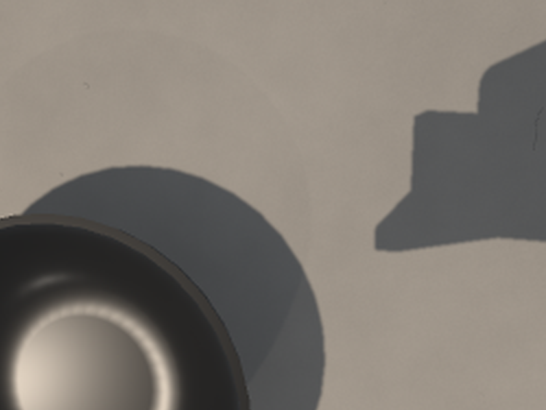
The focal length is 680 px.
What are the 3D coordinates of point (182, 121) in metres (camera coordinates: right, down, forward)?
(-0.032, -0.029, 0.231)

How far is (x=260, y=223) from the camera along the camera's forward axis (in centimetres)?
23.1

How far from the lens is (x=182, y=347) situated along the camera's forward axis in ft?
0.751

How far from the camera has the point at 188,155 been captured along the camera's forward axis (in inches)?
9.13

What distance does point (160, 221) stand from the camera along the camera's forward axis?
234mm

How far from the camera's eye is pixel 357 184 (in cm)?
22.8

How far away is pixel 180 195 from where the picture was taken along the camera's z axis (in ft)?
0.764

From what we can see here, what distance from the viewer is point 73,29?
0.762 feet

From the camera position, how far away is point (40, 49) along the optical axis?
23.4 centimetres
